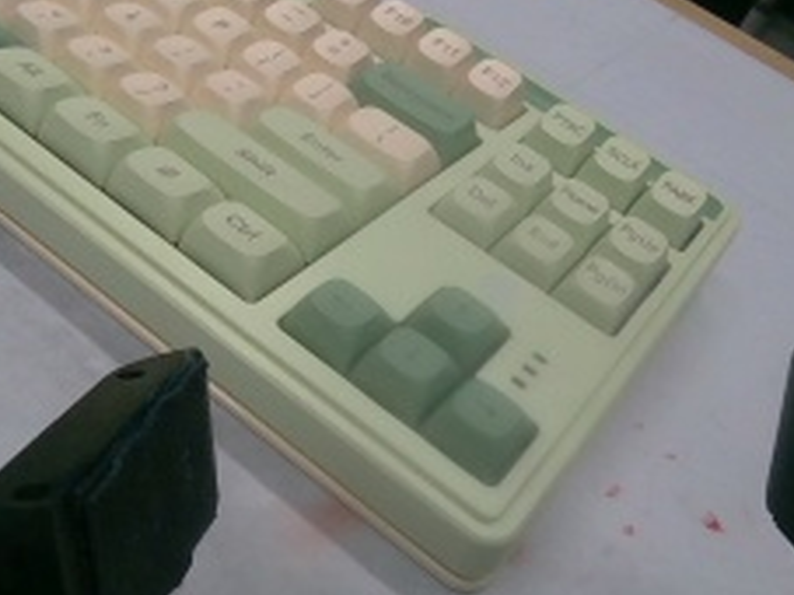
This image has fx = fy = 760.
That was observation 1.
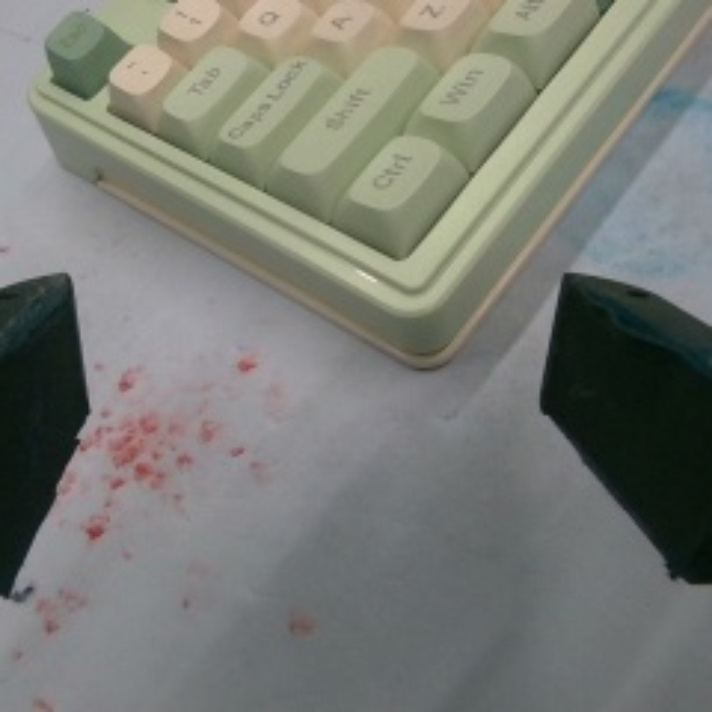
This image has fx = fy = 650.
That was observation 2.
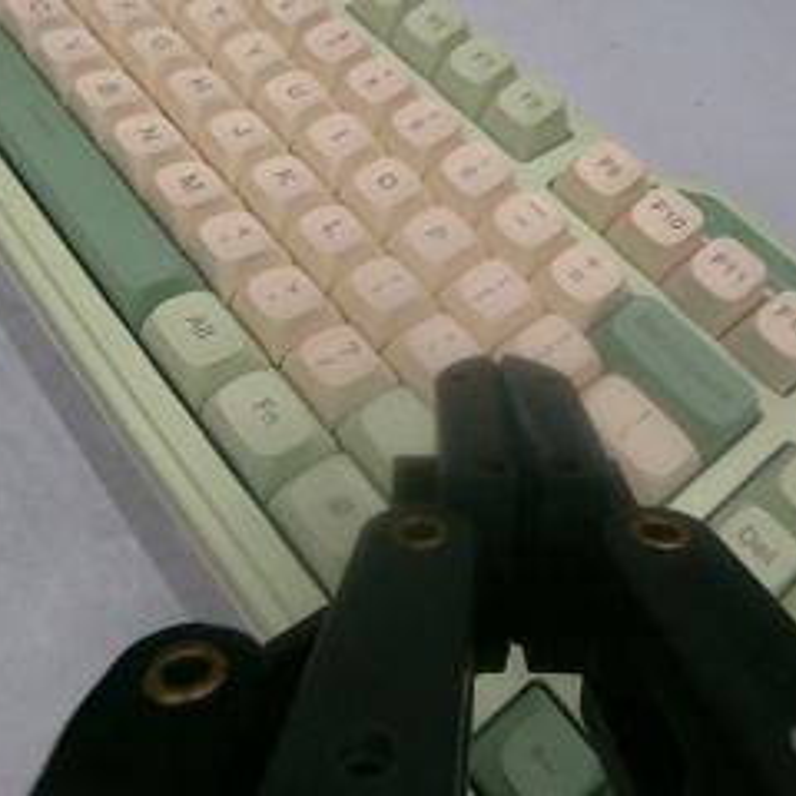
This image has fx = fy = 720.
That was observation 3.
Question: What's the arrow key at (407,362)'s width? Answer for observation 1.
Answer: I'd say 0.017 m.

